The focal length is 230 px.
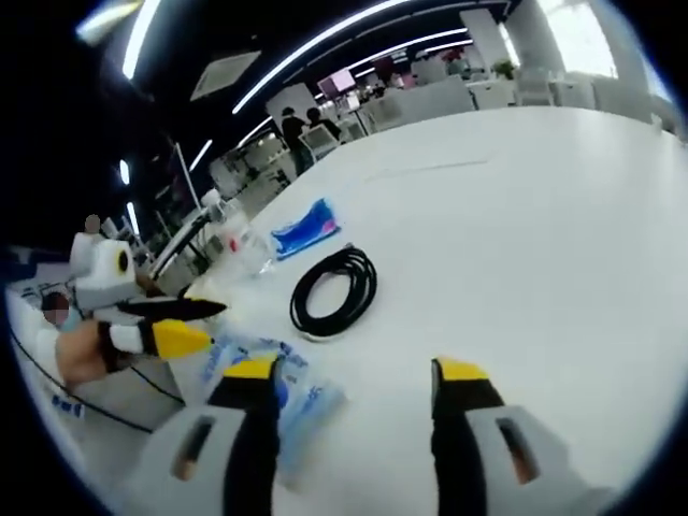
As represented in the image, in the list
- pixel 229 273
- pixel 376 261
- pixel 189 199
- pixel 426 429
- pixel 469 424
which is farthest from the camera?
pixel 189 199

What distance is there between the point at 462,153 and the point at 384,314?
1.317ft

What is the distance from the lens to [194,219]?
0.545 metres

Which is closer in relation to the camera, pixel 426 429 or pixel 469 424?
pixel 469 424

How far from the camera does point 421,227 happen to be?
0.284 m

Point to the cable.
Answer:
[332,290]

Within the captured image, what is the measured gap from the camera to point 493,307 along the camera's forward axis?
16.0 cm

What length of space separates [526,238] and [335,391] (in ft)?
0.782

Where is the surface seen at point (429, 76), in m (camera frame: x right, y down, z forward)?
(0.813, -1.987, 1.719)

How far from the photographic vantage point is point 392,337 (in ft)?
0.618

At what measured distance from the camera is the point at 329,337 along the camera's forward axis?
0.220 metres

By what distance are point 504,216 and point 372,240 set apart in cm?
18.1

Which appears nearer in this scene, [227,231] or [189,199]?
[227,231]

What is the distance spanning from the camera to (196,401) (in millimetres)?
217

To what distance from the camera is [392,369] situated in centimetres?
16.6

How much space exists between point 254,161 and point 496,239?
18.972ft

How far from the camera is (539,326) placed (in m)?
0.126

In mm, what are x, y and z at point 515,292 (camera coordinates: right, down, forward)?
(139, 27, 157)
